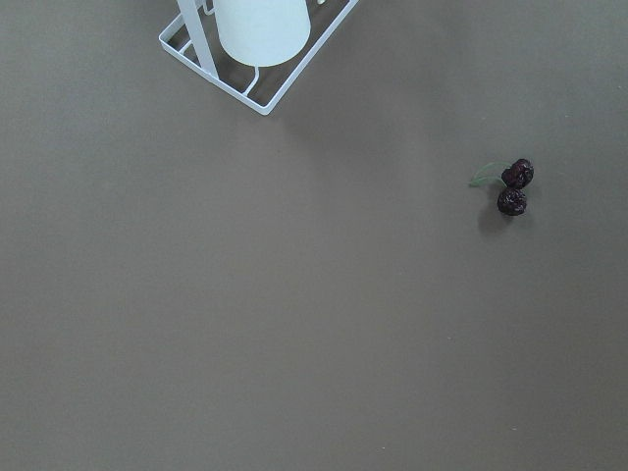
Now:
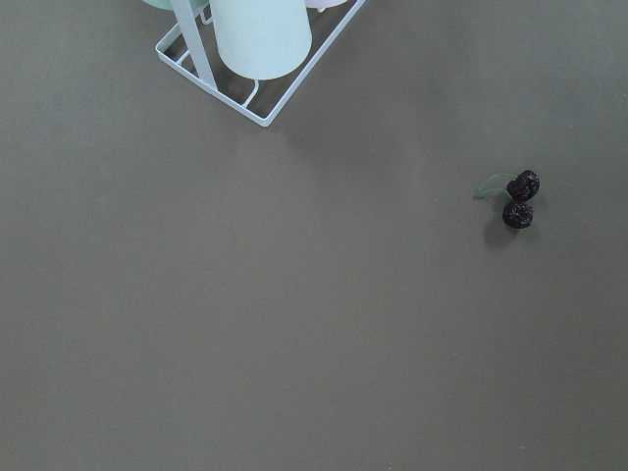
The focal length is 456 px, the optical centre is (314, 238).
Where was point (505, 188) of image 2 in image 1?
[500, 177]
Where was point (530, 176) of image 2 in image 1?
[524, 164]
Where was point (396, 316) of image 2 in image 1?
[392, 300]
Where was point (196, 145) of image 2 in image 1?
[198, 132]
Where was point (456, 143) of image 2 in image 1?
[453, 132]
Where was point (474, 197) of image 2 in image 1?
[469, 185]
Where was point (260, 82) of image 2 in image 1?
[260, 70]
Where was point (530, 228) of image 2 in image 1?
[524, 215]
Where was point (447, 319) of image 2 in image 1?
[442, 303]
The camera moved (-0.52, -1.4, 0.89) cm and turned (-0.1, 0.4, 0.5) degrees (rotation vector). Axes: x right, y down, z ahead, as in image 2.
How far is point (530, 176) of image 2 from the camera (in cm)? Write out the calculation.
In image 1: (524, 164)
Lens distortion: small
Corrected for the turn = (524, 164) rotated by (0.1, -0.4, -0.5) degrees = (520, 162)
Disparity in y = 162 - 176 = -14 px
Pixels from centre = 162 - 238 = -76 px
Depth = (focal length * move down - pixels from centre * move ahead) / disparity = (456 * (-1.4) - (-76) * 0.89) / (-14) = (-638.4 - (-67.64)) / (-14) = -570.76 / (-14) = 40.8 cm
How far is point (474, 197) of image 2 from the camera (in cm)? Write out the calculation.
In image 1: (469, 185)
Lens distortion: small
Corrected for the turn = (469, 185) rotated by (0.1, -0.4, -0.5) degrees = (465, 183)
Disparity in y = 183 - 197 = -14 px
Pixels from centre = 183 - 238 = -55 px
Depth = (focal length * move down - pixels from centre * move ahead) / disparity = (456 * (-1.4) - (-55) * 0.89) / (-14) = (-638.4 - (-48.95)) / (-14) = -589.45 / (-14) = 42.1 cm
